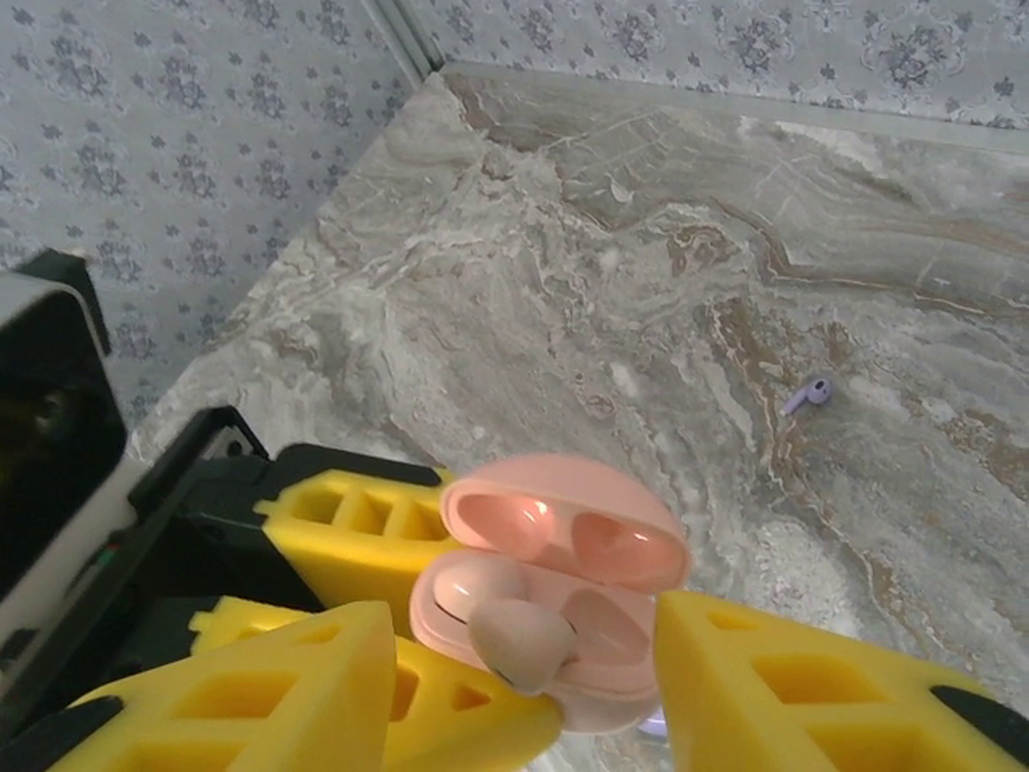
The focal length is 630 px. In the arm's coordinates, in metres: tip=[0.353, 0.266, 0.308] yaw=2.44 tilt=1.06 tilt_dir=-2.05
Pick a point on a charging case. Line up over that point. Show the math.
Charging case: at (598, 546)
Going straight down, the gripper lands at: (546, 636)
Offset right in the picture ~ 0.008 m
Offset up in the picture ~ 0.017 m
Picture right, in the arm's axes = (cos(yaw), sin(yaw)) = (cos(2.44), sin(2.44)) = (-0.764, 0.645)
Picture up, in the arm's axes = (-sin(yaw), cos(yaw)) = (-0.645, -0.764)
Move = offset right * picture right + offset up * picture up = 0.008 * (-0.764, 0.645) + 0.017 * (-0.645, -0.764) = (-0.017, -0.008) m
Target = tip + move = (0.353, 0.266) + (-0.017, -0.008) = (0.336, 0.258) m
Length of the move = sqrt((-0.017)**2 + (-0.008)**2) = 0.019 m
Lined up before the move (within 0.02 m)? 0.019 < 0.02, so yes
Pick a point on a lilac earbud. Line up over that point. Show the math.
Lilac earbud: at (815, 393)
Going straight down, the gripper lands at: (546, 636)
Offset right in the picture ~ 0.082 m
Offset up in the picture ~ 0.178 m
Picture right, in the arm's axes = (cos(yaw), sin(yaw)) = (cos(2.44), sin(2.44)) = (-0.764, 0.645)
Picture up, in the arm's axes = (-sin(yaw), cos(yaw)) = (-0.645, -0.764)
Move = offset right * picture right + offset up * picture up = 0.082 * (-0.764, 0.645) + 0.178 * (-0.645, -0.764) = (-0.177, -0.083) m
Target = tip + move = (0.353, 0.266) + (-0.177, -0.083) = (0.176, 0.183) m
Length of the move = sqrt((-0.177)**2 + (-0.083)**2) = 0.195 m
Lined up before the move (within 0.02 m)? 0.195 >= 0.02, so no
